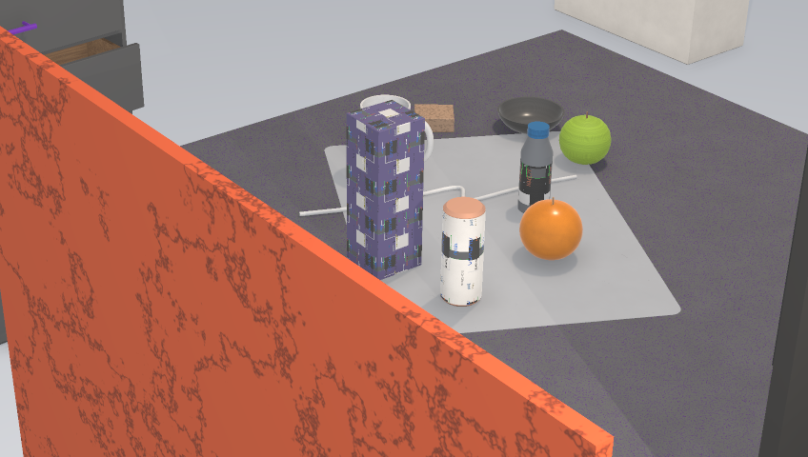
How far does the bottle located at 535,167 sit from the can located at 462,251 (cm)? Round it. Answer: 27
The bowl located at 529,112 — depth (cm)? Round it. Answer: 237
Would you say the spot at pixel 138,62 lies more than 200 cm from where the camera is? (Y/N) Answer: Y
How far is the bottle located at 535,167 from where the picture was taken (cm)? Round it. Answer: 206
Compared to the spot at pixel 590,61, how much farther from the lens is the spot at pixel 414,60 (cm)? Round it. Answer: 218
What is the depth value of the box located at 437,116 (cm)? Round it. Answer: 232
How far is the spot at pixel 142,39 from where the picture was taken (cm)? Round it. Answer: 489
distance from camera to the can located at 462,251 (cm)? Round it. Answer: 184
